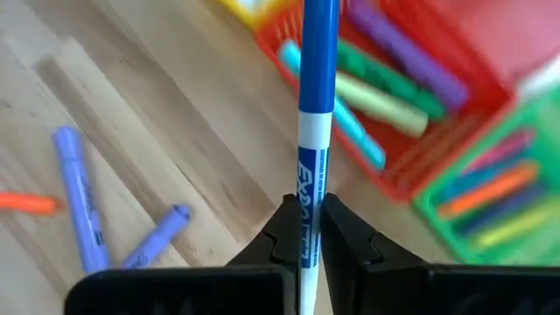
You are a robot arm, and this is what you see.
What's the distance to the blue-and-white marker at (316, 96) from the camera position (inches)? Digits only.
3.4
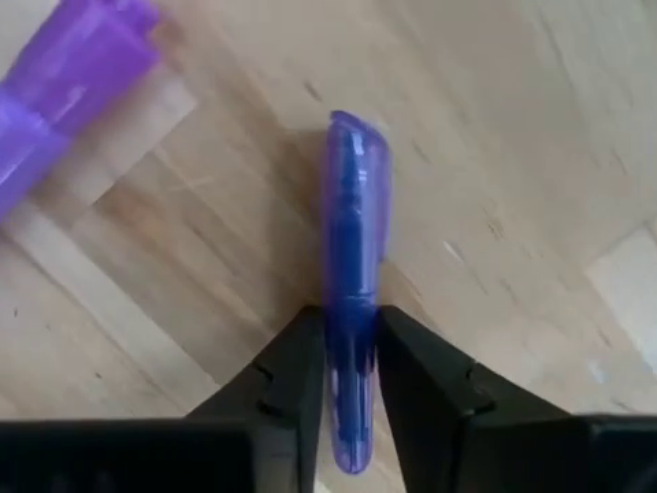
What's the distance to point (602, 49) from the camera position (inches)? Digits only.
3.2
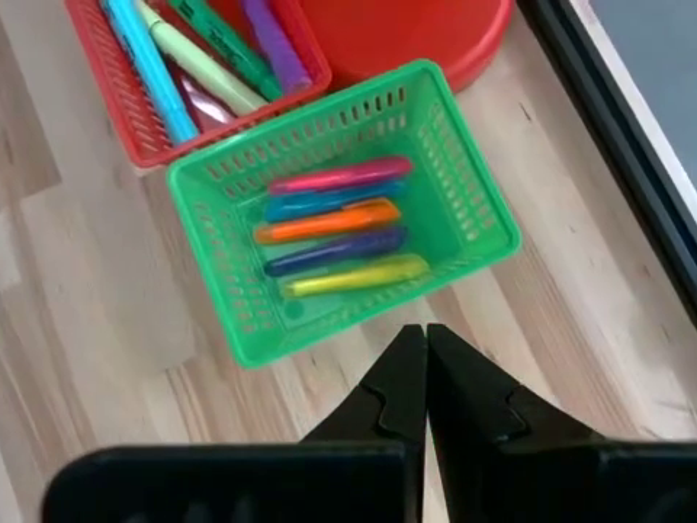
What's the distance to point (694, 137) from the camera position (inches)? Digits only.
44.3
